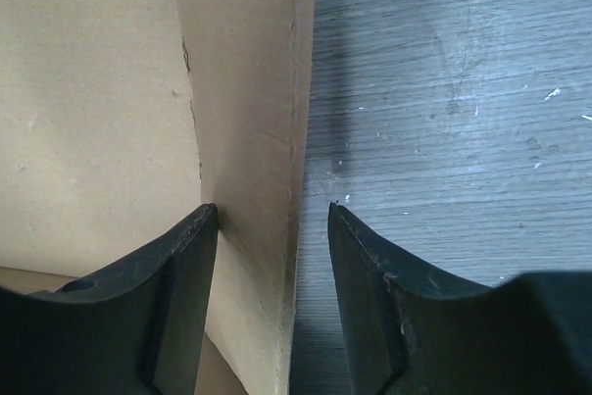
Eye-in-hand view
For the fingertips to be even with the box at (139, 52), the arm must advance 55 mm.
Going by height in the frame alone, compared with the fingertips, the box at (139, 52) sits higher.
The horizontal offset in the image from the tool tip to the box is 54 mm to the left.
